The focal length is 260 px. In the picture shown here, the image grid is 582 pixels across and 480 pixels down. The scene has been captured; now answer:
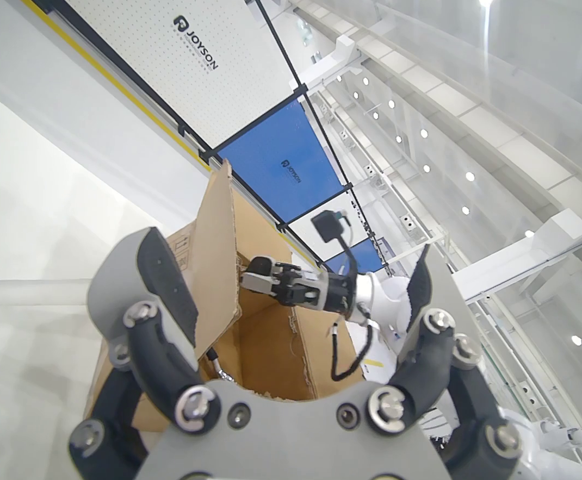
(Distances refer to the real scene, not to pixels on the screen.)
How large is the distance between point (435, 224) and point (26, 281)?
8.846m

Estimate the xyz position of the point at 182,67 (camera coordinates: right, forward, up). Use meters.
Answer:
(-0.823, 1.888, 1.302)

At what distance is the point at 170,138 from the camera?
209.6cm

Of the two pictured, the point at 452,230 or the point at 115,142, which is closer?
the point at 115,142

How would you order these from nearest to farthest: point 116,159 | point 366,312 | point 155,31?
point 366,312
point 116,159
point 155,31

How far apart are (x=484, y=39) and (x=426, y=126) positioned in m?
2.649

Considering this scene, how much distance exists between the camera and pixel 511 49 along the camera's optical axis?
5.261 m

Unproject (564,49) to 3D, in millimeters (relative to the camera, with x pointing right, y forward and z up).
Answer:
(5394, 4318, 3768)

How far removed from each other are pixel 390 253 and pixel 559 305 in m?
4.829

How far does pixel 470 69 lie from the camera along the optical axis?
21.107 ft

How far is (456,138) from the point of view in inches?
289.20

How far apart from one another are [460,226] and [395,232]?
1.985m

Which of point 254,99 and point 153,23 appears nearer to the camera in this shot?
point 153,23

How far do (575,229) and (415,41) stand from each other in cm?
659.0

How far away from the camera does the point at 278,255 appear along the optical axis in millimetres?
602

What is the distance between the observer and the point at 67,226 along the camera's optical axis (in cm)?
38.0

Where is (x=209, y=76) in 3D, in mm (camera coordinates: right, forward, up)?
(-646, 1979, 1289)

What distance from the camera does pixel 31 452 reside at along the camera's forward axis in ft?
0.768

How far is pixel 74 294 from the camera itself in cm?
33.8

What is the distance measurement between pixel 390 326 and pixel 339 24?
11397 mm

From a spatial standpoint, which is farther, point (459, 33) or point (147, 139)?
point (459, 33)

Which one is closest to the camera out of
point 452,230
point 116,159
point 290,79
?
point 116,159

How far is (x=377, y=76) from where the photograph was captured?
330.91 inches
